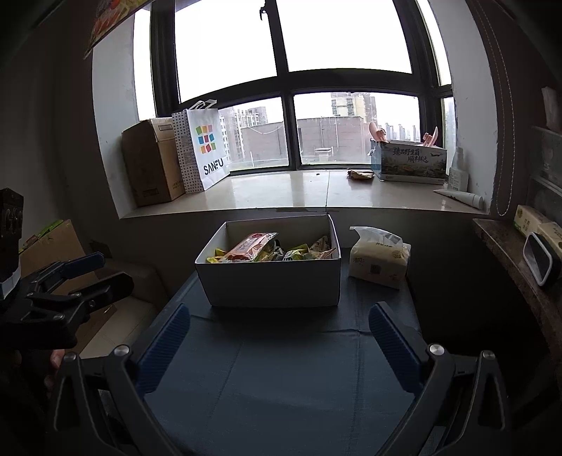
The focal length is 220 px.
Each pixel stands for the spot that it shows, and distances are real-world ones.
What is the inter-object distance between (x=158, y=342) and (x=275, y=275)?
0.335 m

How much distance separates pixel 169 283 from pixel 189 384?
725mm

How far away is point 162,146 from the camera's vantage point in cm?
77.2

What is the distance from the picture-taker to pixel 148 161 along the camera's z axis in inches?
31.16

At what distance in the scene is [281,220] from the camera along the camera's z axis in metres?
0.570

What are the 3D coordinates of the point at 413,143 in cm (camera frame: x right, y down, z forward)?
(67.2, -48.8, 82.7)

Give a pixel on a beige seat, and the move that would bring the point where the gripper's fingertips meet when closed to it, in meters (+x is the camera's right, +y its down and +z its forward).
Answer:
(128,320), offset (-0.665, 0.311, 0.618)

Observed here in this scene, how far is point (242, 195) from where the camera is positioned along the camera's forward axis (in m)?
0.769

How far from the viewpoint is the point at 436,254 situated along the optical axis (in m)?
0.534

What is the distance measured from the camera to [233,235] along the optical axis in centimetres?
60.4

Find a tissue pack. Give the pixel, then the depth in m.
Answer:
[379, 263], 0.436 m

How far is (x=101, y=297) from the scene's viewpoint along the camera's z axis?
106 mm

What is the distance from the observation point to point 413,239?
53.8 cm

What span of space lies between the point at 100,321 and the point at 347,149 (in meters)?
1.479

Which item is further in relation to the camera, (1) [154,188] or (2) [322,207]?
(1) [154,188]

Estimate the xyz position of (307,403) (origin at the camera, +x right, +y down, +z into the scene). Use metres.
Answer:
(0.046, 0.242, 0.258)

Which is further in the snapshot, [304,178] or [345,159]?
[345,159]

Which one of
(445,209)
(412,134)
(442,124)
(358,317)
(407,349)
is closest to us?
(407,349)

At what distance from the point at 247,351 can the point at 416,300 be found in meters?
0.613
